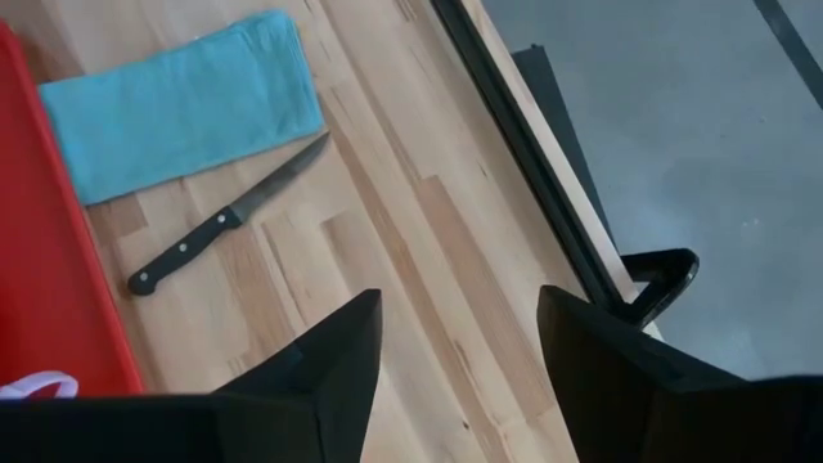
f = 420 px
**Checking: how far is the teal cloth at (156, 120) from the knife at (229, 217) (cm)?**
approximately 11.5 centimetres

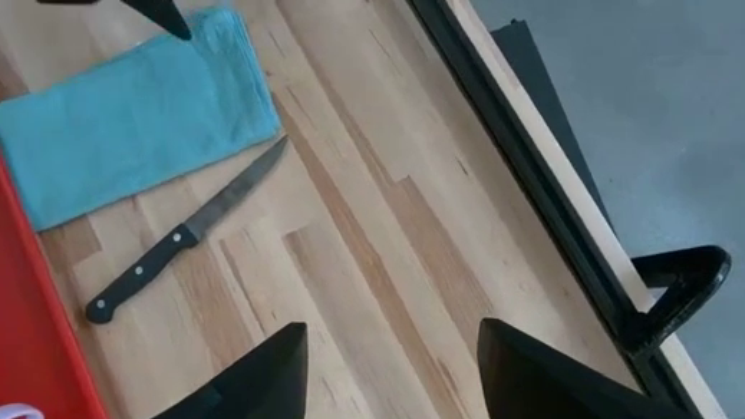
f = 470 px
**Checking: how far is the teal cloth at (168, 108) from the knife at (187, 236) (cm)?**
approximately 11.0 centimetres

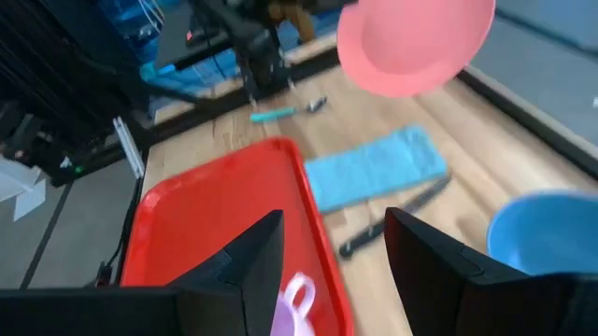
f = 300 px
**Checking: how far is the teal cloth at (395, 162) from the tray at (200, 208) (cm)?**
approximately 37.4 centimetres

